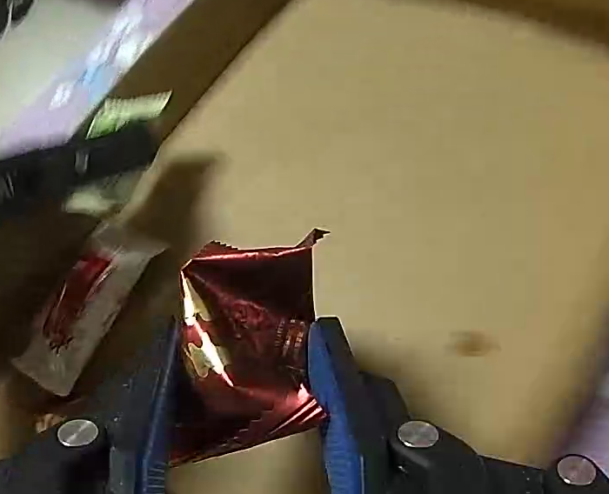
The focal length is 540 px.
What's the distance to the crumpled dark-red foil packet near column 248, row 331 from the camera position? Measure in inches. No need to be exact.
5 inches
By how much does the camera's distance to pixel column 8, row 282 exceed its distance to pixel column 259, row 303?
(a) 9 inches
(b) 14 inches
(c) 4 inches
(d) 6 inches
c
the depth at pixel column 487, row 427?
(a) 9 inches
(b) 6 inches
b
